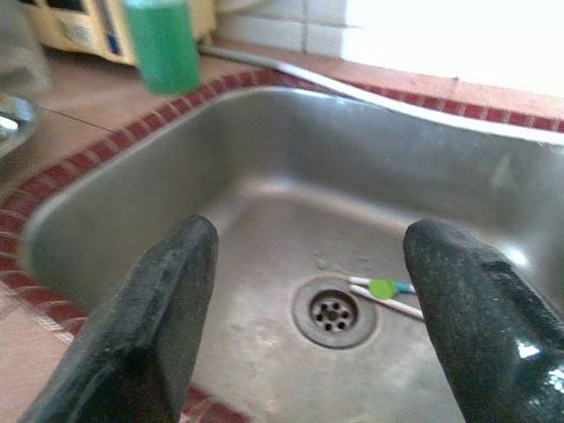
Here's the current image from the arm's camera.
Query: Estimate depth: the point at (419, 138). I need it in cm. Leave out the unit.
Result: 35.0
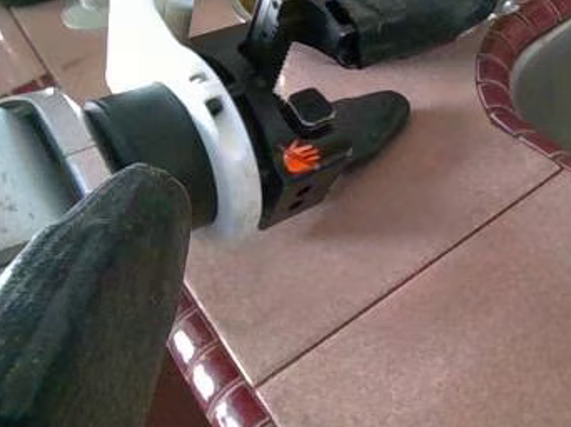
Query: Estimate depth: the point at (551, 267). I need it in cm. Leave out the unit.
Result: 21.5
